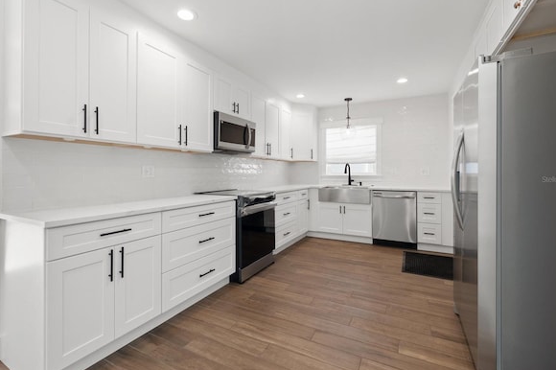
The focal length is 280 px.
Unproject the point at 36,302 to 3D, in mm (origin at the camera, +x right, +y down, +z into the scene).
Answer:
(-1251, 607, 1427)

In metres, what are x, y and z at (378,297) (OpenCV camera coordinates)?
(0.92, 1.04, 2.65)

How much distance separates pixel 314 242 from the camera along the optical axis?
4.66m

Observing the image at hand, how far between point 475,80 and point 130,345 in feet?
8.71

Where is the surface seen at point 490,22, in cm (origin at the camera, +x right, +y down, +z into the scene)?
(165, -127, 221)

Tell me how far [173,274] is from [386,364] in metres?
1.57

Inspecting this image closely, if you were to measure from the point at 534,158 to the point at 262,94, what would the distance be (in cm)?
332

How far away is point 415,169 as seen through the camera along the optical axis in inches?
195

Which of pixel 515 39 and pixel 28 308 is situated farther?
pixel 515 39

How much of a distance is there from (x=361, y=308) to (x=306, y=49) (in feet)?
8.49

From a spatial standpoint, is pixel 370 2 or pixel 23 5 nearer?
pixel 23 5

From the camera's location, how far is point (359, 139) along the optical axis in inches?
209

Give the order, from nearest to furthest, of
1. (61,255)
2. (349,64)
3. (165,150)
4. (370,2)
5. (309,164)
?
(61,255), (370,2), (165,150), (349,64), (309,164)

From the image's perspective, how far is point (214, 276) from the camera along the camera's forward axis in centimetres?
260

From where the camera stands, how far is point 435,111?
187 inches

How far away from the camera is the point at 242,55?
309 cm

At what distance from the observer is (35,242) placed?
1.42 metres

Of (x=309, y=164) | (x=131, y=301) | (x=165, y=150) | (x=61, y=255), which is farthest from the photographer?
(x=309, y=164)

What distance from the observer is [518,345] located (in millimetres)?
1412

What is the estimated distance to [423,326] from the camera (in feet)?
7.10

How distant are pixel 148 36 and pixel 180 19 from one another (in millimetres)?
316

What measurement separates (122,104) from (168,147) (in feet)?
1.77

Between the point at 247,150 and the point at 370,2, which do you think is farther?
the point at 247,150
